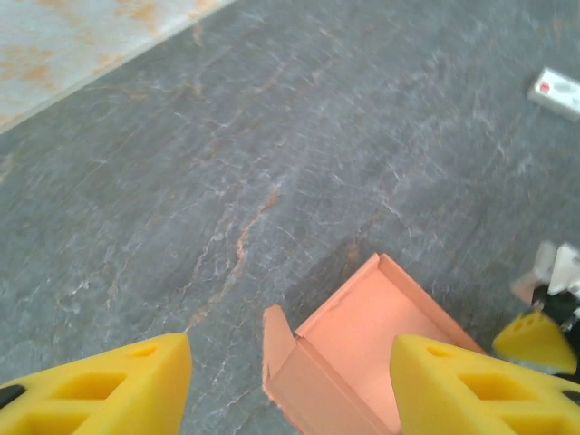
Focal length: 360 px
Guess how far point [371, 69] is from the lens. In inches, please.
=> 16.2in
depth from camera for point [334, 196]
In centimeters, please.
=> 37.5cm
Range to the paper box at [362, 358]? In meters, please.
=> 0.331m
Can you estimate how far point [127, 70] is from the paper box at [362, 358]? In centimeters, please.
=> 42.0cm
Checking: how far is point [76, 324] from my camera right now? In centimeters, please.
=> 35.4cm
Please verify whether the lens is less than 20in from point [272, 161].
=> yes
